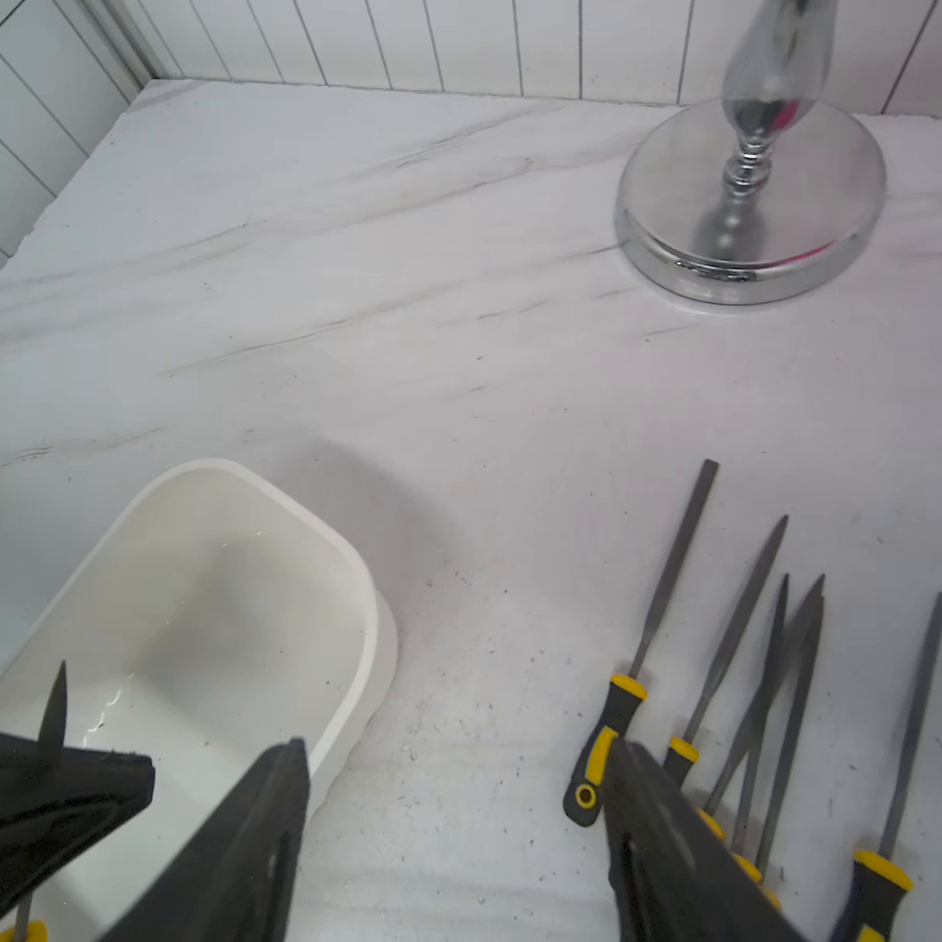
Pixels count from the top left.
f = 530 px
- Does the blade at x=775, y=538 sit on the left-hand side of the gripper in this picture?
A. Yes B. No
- B
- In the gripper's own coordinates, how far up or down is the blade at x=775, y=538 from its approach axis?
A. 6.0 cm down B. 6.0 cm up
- A
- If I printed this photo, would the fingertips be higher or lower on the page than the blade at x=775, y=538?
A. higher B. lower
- B
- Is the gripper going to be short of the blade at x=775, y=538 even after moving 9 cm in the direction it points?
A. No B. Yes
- B
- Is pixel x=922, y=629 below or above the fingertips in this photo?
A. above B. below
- A
